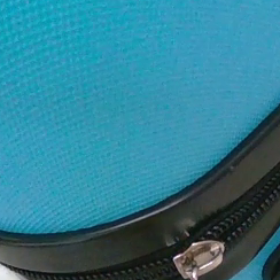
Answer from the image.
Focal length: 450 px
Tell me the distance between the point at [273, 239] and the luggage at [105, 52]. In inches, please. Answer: Approx. 3.0 inches
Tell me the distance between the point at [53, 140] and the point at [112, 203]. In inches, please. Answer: Approx. 0.7 inches
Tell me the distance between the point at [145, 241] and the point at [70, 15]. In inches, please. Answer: Approx. 2.0 inches
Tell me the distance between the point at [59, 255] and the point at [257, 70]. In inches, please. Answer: Approx. 2.3 inches
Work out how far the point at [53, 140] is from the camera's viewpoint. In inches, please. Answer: Approx. 3.4 inches
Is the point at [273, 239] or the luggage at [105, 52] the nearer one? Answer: The luggage at [105, 52]
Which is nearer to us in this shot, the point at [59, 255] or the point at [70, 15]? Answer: The point at [70, 15]
